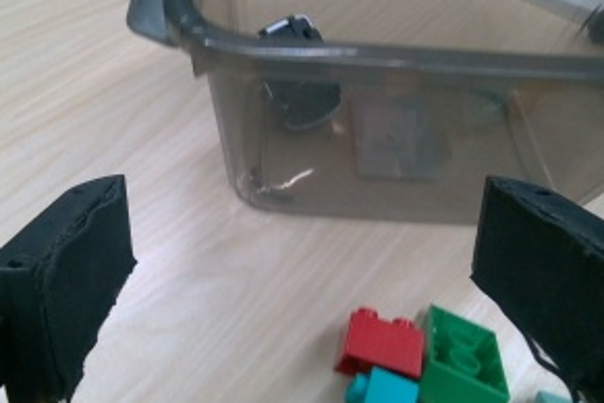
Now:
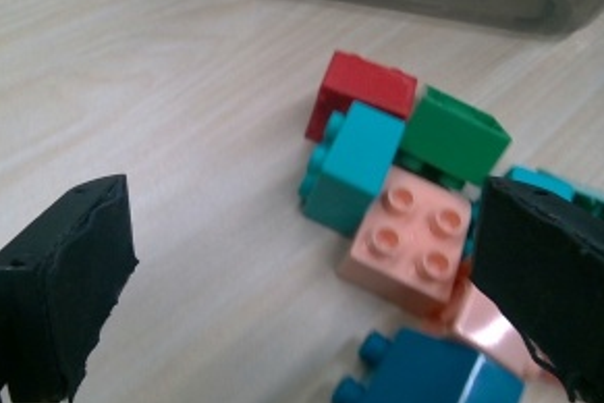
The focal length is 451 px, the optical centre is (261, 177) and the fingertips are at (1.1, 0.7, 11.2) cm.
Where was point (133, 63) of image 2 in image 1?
[181, 308]
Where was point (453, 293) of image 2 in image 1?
out of view
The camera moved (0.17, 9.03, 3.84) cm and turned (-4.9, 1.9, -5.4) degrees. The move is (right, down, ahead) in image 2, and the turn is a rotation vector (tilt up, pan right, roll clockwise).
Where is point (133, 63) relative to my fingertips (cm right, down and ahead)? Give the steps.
In image 1: (181, 308)
Lens distortion: small
Corrected for the turn = (181, 308) rotated by (4.9, -1.9, 5.4) degrees = (157, 259)
Parallax in y = 259 − 63 = 196 px
Pixels from centre = 259 − 177 = 82 px
Depth = (focal length × move down − pixels from centre × move ahead) / parallax = (451 × 9.03 − 82 × 3.84) / 196 = (4072.53 − 314.88) / 196 = 3757.65 / 196 = 19.2 cm
Right of the camera = (x − centre x) × depth / focal length = (133 − 261) × 19.2 / 451 = -5.4 cm
Down from the camera = (y − centre y) × depth / focal length = (63 − 177) × 19.2 / 451 = -4.9 cm
Offset = (right, down, depth) − fingertips = (-5.4, -4.9, 19.2) − (1.1, 0.7, 11.2) = (-6.5, -5.6, 8.0) cm
Would the fingertips close on that exact spot? no
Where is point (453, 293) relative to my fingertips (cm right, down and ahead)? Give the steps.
In image 1: out of view, so can't triangulate
Estimated depth ≈ 13.4 cm
Right of the camera = (x − centre x) × depth / focal length = (453 − 261) × 13.4 / 451 = 5.7 cm
Down from the camera = (y − centre y) × depth / focal length = (293 − 177) × 13.4 / 451 = 3.4 cm
Offset = (right, down, depth) − fingertips = (5.7, 3.4, 13.4) − (1.1, 0.7, 11.2) = (4.6, 2.7, 2.2) cm
Would the fingertips close on that exact spot? no
